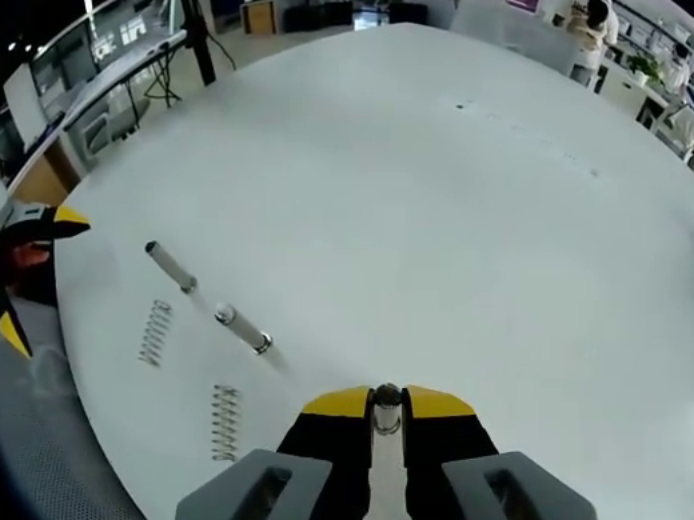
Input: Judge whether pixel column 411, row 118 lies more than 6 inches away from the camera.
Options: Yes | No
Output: Yes
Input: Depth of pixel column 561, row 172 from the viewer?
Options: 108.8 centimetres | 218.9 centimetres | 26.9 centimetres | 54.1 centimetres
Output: 26.9 centimetres
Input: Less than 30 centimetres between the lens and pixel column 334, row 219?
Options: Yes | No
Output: Yes
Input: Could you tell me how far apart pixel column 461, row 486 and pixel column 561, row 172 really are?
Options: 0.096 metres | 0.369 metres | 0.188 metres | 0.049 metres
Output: 0.369 metres
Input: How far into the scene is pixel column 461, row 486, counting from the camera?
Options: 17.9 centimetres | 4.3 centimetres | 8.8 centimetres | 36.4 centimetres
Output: 4.3 centimetres
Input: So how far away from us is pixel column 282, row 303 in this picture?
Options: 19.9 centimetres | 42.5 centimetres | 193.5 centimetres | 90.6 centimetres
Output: 19.9 centimetres
